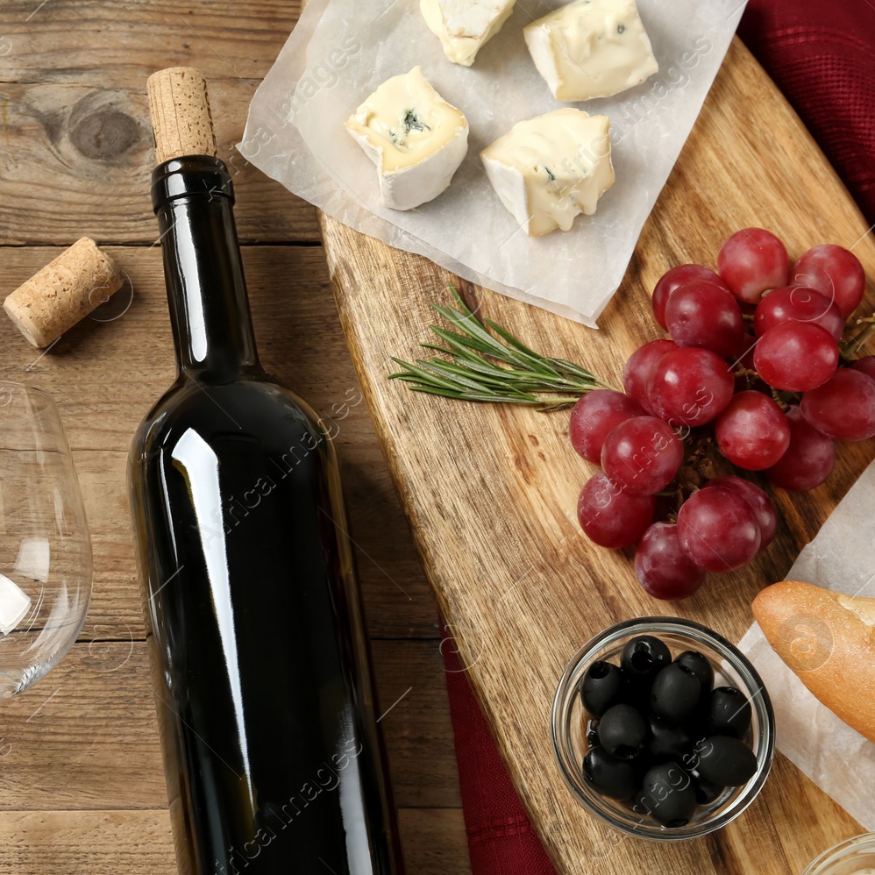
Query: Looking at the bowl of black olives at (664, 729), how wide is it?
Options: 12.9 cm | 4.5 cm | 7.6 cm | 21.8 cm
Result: 7.6 cm
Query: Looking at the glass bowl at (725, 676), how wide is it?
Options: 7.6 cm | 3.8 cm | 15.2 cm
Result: 7.6 cm
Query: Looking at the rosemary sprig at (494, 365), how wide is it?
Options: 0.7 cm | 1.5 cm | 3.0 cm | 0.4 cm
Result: 3.0 cm
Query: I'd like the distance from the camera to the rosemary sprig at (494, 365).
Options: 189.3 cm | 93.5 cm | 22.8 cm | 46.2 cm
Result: 46.2 cm
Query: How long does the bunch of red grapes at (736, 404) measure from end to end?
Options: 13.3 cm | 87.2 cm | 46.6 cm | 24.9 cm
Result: 13.3 cm
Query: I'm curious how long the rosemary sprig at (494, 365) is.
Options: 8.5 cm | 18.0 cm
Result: 8.5 cm
